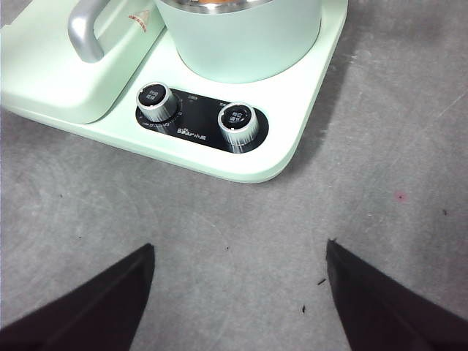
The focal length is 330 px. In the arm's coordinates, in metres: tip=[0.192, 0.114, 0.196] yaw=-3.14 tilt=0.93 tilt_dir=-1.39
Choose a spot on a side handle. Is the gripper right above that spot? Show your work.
Side handle: pixel (83, 16)
Spot straight below the gripper: (289, 318)
Offset right in the picture ≈ -0.152 m
Offset up in the picture ≈ 0.233 m
Picture right, in the arm's axes = (cos(yaw), sin(yaw)) = (cos(-3.14), sin(-3.14)) = (-1.000, -0.002)
Picture up, in the arm's axes = (-sin(yaw), cos(yaw)) = (0.002, -1.000)
Move = offset right × picture right + offset up × picture up = -0.152 × (-1.000, -0.002) + 0.233 × (0.002, -1.000) = (0.152, -0.233) m
New position = tip + move = (0.192, 0.114) + (0.152, -0.233) = (0.344, -0.119) m
Distance to move = √(0.152² + (-0.233)²) = 0.278 m
Lined up (within 0.02 m)? 0.278 ≥ 0.02, so no
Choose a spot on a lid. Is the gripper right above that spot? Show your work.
Lid: pixel (72, 53)
Spot straight below the gripper: (289, 318)
Offset right in the picture ≈ -0.188 m
Offset up in the picture ≈ 0.233 m
Picture right, in the arm's axes = (cos(yaw), sin(yaw)) = (cos(-3.14), sin(-3.14)) = (-1.000, -0.002)
Picture up, in the arm's axes = (-sin(yaw), cos(yaw)) = (0.002, -1.000)
Move = offset right × picture right + offset up × picture up = -0.188 × (-1.000, -0.002) + 0.233 × (0.002, -1.000) = (0.188, -0.233) m
New position = tip + move = (0.192, 0.114) + (0.188, -0.233) = (0.380, -0.119) m
Distance to move = √(0.188² + (-0.233)²) = 0.299 m
Lined up (within 0.02 m)? 0.299 ≥ 0.02, so no
